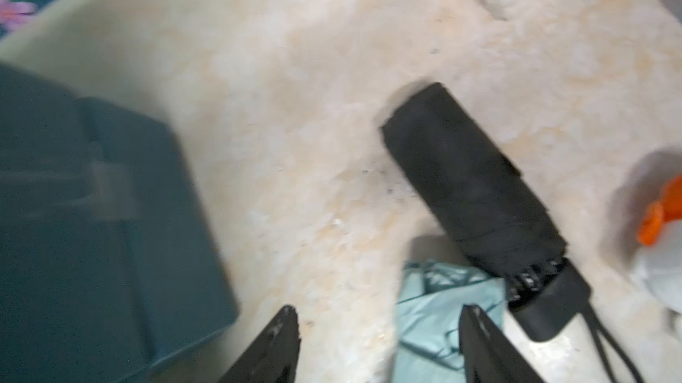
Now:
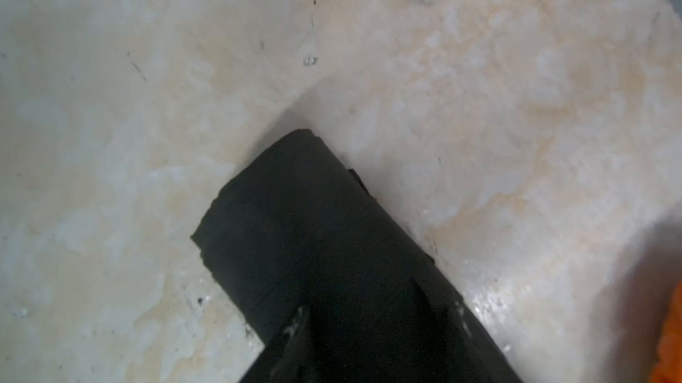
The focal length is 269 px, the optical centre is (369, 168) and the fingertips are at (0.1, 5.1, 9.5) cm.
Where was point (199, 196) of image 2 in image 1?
[369, 118]
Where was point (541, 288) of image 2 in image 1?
[571, 184]
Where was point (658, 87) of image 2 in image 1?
[663, 67]
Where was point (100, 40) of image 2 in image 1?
[327, 40]
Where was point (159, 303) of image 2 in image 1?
[345, 170]
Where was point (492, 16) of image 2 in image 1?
[545, 26]
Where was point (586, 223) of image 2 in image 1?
[606, 147]
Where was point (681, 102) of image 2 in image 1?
[681, 77]
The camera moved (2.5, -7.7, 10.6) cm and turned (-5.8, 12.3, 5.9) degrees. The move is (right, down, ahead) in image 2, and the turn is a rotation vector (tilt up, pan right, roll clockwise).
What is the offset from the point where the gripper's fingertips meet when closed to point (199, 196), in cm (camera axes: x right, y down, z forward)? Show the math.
In image 1: (369, 118)
Lens distortion: small, but non-square pixels can throw off triangulation
Estimated depth ≈ 13.1 cm
Right of the camera = (x - centre x) · depth / focal length = (199 - 369) · 13.1 / 269 = -8.3 cm
Down from the camera = (y - centre y) · depth / focal length = (196 - 168) · 13.1 / 269 = 1.4 cm
Offset = (right, down, depth) - fingertips = (-8.3, 1.4, 13.1) - (0.1, 5.1, 9.5) = (-8.4, -3.7, 3.6) cm
If I closed now, would that point be between the fingertips? no
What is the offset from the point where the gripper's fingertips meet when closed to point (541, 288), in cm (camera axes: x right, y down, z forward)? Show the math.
In image 1: (571, 184)
Lens distortion: small
Corrected for the turn = (571, 184) rotated by (5.8, -12.3, -5.9) degrees = (492, 141)
Disparity in y = 141 - 288 = -147 px
Pixels from centre = 141 - 168 = -27 px
Depth = (focal length · move down - pixels from centre · move ahead) / disparity = (269 · (-7.7) - (-27) · 10.6) / (-147) = (-2071.3 - (-286.2)) / (-147) = -1785.1 / (-147) = 12.1 cm
Right of the camera ≈ 7.7 cm
Down from the camera ≈ 5.1 cm
Offset = (right, down, depth) - fingertips = (7.7, 5.1, 12.1) - (0.1, 5.1, 9.5) = (7.6, 0.0, 2.6) cm
If I closed now, would that point be between the fingertips? no
